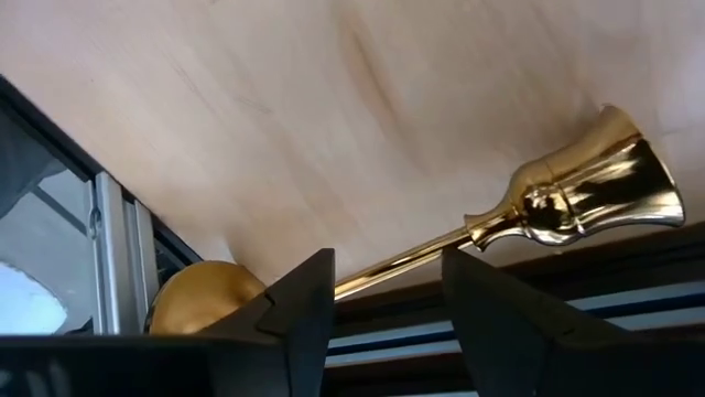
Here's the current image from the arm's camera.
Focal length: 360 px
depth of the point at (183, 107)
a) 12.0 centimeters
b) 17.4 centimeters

a

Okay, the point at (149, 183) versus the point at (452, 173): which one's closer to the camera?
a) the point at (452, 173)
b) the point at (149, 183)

a

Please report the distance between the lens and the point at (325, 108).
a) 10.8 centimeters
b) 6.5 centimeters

a

